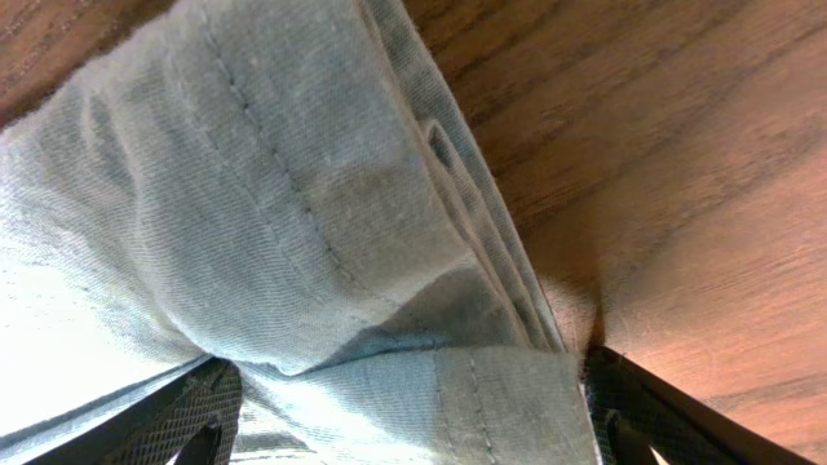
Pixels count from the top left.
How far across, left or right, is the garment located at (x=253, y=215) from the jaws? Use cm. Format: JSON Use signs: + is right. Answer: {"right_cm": -2.6}
